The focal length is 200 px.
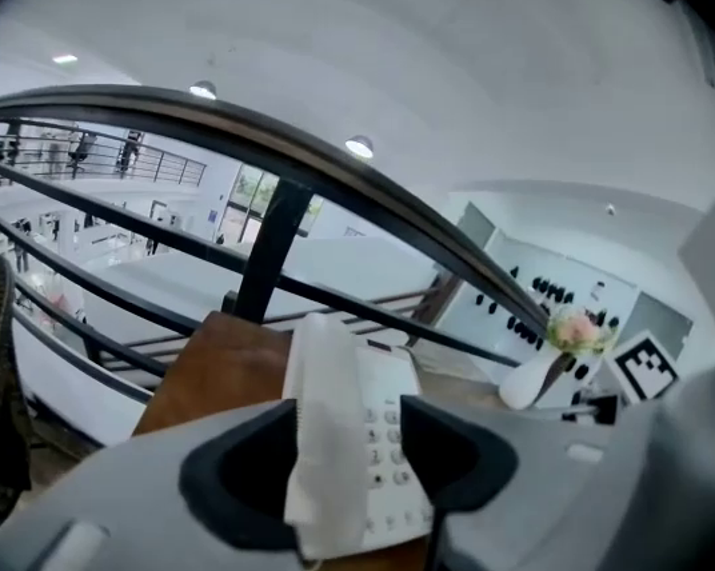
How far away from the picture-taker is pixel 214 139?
0.933ft

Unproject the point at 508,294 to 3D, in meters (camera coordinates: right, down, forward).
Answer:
(0.545, 0.023, 0.641)

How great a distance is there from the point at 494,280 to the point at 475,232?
14.319 feet

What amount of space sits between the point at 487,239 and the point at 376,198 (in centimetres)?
500.3

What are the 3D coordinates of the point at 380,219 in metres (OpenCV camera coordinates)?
(0.052, -0.146, 0.436)

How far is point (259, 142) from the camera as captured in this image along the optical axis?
0.312 metres

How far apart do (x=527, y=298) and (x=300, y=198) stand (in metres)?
0.899

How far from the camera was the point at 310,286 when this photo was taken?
1.503ft

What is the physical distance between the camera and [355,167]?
376 millimetres

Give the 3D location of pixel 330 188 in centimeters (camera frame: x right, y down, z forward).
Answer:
(-5.2, -19.3, 38.1)

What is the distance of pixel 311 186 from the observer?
372mm

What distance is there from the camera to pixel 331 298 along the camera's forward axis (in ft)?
1.593

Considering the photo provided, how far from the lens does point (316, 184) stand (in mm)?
373

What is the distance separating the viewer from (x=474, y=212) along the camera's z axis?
13.161 ft

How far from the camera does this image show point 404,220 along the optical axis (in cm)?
44.2
